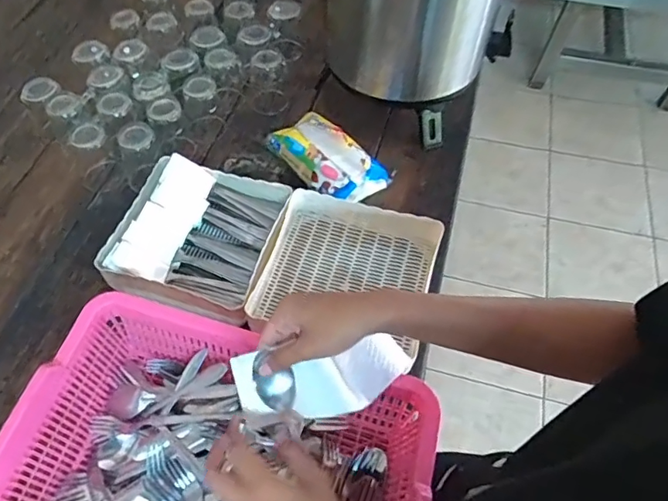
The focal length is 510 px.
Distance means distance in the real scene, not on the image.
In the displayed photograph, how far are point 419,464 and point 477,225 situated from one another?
134.6 cm

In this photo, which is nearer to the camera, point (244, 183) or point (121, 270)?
point (121, 270)

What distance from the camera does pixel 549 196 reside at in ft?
5.634

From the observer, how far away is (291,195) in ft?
2.376

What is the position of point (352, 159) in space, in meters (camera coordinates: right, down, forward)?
(0.023, -0.136, 0.778)

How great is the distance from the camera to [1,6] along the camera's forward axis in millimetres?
993

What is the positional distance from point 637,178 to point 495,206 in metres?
0.455

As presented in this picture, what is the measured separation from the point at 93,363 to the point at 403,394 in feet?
1.107

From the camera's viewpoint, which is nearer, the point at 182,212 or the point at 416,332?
the point at 416,332

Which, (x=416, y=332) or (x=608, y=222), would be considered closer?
(x=416, y=332)

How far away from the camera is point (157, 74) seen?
2.655 feet

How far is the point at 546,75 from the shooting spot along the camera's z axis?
1869 mm

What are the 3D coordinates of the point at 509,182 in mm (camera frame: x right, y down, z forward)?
(555, -219, 1743)

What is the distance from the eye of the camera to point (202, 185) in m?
0.734

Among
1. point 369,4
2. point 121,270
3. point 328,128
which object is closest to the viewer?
point 121,270

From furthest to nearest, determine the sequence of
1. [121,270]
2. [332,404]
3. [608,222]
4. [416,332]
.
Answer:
[608,222] → [121,270] → [332,404] → [416,332]

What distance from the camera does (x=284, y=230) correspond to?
724 mm

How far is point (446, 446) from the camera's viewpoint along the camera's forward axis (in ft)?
4.404

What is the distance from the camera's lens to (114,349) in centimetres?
57.7

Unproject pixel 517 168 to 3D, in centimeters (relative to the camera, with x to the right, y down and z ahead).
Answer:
(58.7, -26.9, 176.8)

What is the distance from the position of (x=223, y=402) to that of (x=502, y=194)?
137.0 cm

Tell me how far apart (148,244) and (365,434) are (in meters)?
0.369

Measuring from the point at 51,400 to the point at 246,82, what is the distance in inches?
24.15
